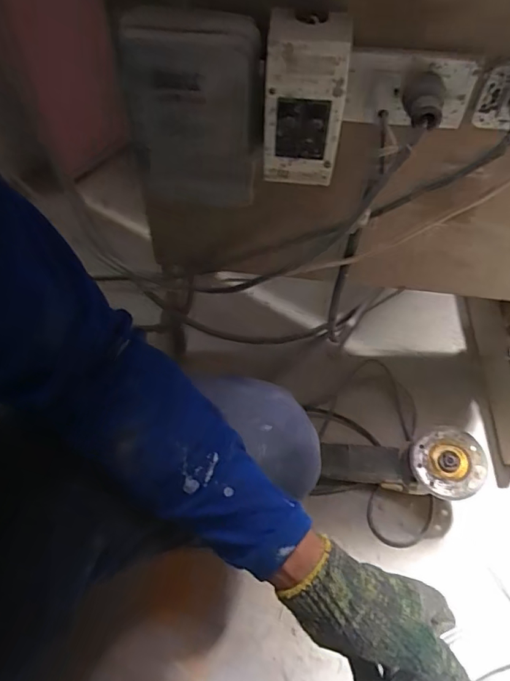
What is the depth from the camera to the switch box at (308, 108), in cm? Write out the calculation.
Edge pixels: (316, 18), (303, 184)
True size across the line of sight ≈ 15.6 cm
Size in pixels = sqrt((316 - 303)^2 + (184 - 18)^2) = 167 px
Focal length ≈ 480 px
Distance = focal length * true size / size in pixels = 480 * 15.6 / 167 = 44.8 cm
